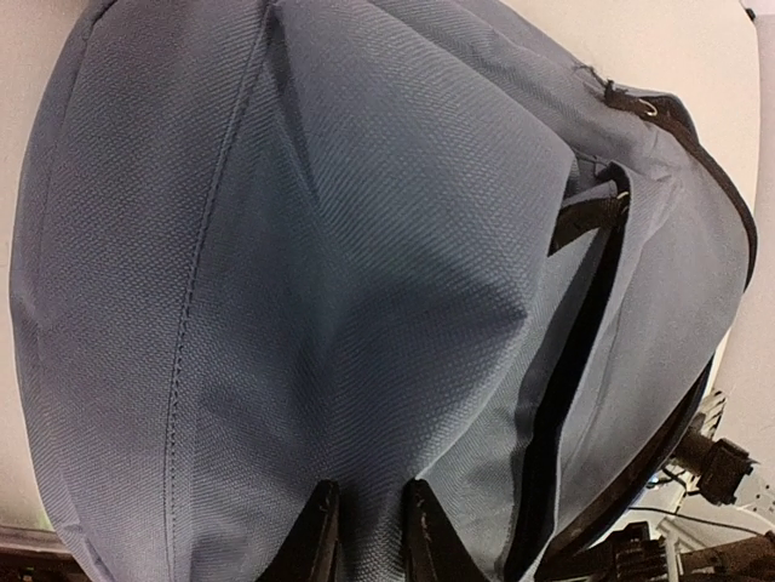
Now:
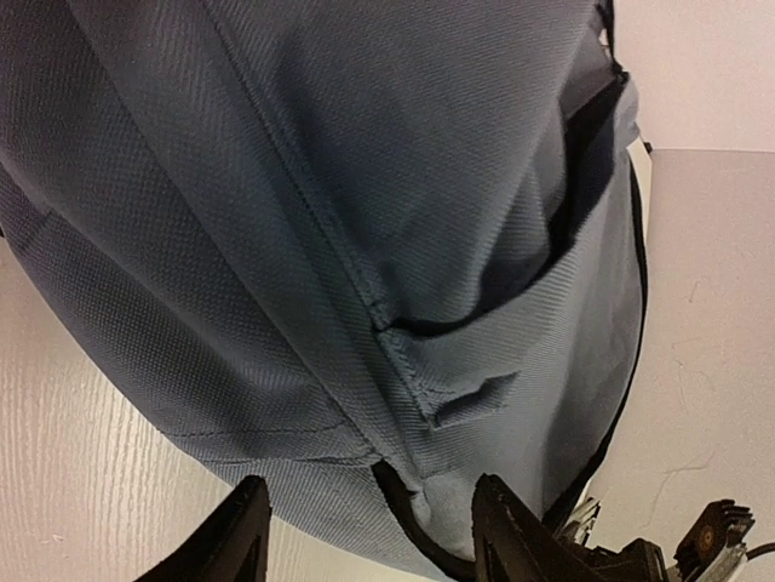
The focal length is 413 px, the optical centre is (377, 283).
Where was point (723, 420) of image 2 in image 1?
out of view
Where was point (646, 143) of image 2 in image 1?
[747, 9]
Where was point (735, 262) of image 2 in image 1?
out of view
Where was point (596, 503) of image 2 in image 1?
[723, 397]
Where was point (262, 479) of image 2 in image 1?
on the gripper
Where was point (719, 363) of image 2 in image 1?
out of view
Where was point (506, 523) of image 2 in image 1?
on the gripper
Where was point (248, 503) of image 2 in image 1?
on the gripper
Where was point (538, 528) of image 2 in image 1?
on the gripper
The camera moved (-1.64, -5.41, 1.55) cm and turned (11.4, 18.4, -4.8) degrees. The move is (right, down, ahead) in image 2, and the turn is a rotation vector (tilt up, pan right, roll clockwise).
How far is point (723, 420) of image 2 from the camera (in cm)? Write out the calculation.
Match in image 1: out of view, so can't triangulate
Depth ≈ 53.7 cm
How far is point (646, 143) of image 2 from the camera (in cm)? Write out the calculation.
Match in image 1: (747, 9)
Lens distortion: too large to triangulate
Depth ≈ 71.3 cm
